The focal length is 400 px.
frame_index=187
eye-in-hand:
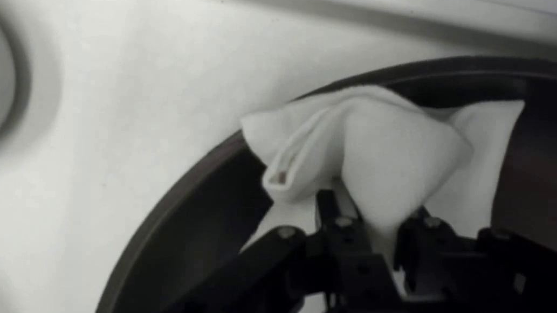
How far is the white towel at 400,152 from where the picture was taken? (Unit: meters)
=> 0.14 meters.
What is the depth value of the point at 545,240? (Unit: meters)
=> 0.19 meters.
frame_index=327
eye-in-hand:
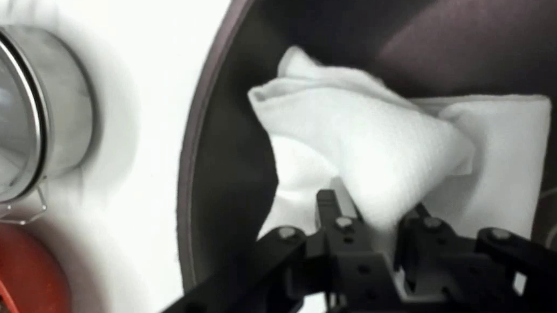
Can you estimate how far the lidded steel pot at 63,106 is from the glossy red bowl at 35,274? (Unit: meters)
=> 0.11 meters.
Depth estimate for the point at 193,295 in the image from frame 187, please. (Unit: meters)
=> 0.10 meters.
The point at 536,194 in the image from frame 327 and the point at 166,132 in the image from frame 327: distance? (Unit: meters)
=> 0.18 meters.
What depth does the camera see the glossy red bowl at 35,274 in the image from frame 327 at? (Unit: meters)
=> 0.25 meters.
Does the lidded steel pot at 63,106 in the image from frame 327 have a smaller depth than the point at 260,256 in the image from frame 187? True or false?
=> False.
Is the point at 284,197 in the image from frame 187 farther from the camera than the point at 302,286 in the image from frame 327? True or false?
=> True.
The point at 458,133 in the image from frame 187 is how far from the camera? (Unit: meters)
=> 0.14 meters.
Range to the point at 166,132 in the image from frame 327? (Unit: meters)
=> 0.22 meters.
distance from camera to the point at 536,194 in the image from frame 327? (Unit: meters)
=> 0.16 meters.
